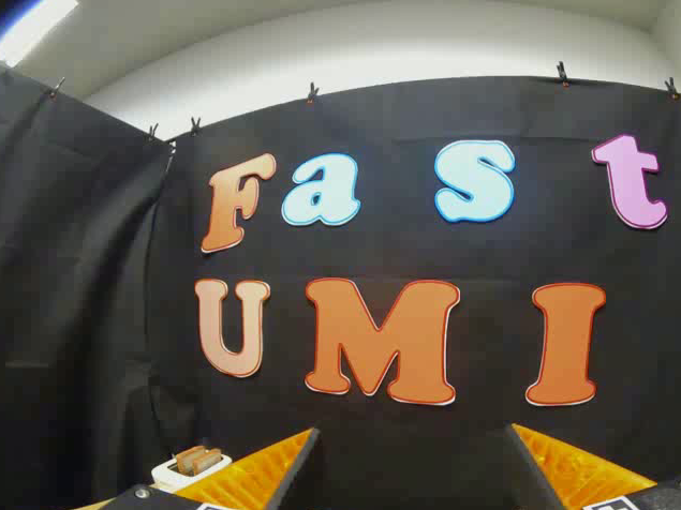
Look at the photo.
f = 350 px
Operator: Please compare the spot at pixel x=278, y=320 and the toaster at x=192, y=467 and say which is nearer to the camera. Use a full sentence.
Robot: Comparing the spot at pixel x=278, y=320 with the toaster at x=192, y=467, the nearer to the camera is the toaster at x=192, y=467.
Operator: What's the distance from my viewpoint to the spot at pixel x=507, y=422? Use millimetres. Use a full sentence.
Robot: From where the picture was taken, the spot at pixel x=507, y=422 is about 563 millimetres away.
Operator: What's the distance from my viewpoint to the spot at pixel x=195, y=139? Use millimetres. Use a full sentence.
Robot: The camera is separated from the spot at pixel x=195, y=139 by 1182 millimetres.
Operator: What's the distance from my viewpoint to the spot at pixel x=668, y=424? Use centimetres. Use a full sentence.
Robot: Relative to the camera, the spot at pixel x=668, y=424 sits at a depth of 39.9 centimetres.
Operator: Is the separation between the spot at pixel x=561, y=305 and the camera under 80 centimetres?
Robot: yes
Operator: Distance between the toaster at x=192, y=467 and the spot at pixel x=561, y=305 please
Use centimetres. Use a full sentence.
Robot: The vector from the toaster at x=192, y=467 to the spot at pixel x=561, y=305 has a length of 85.0 centimetres.
